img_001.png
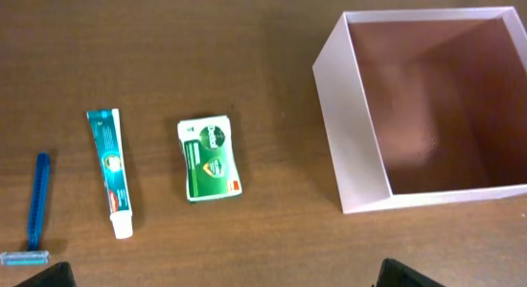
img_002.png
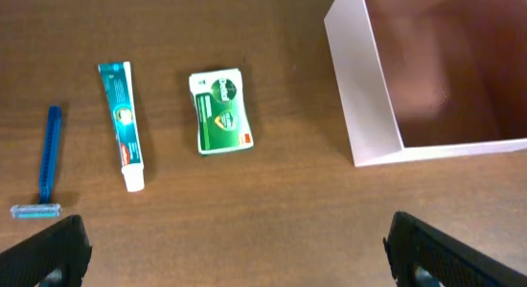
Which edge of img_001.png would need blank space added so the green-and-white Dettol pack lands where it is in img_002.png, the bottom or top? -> Bottom
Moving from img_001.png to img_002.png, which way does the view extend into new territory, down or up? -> Down
